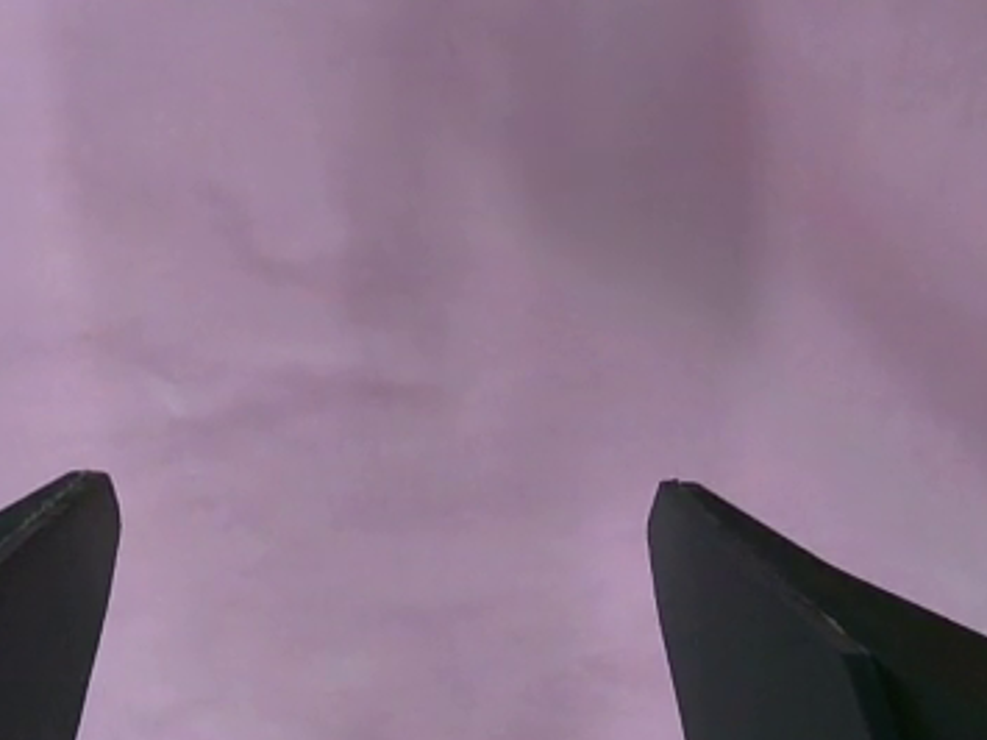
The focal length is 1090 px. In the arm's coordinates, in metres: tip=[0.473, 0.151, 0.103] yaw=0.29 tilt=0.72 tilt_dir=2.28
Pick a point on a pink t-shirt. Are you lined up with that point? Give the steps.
Pink t-shirt: at (524, 112)
Spot straight below the gripper: (519, 370)
Gap right in the picture ≈ -0.001 m
Gap up in the picture ≈ 0.052 m
Picture right, in the arm's axes = (cos(yaw), sin(yaw)) = (cos(0.29), sin(0.29)) = (0.958, 0.286)
Picture up, in the arm's axes = (-sin(yaw), cos(yaw)) = (-0.286, 0.958)
Move = gap right · picture right + gap up · picture up = -0.001 · (0.958, 0.286) + 0.052 · (-0.286, 0.958) = (-0.016, 0.050) m
New position = tip + move = (0.473, 0.151) + (-0.016, 0.050) = (0.457, 0.201) m
Distance to move = √((-0.016)² + 0.050²) = 0.052 m
Lined up (within 0.02 m)? 0.052 ≥ 0.02, so no
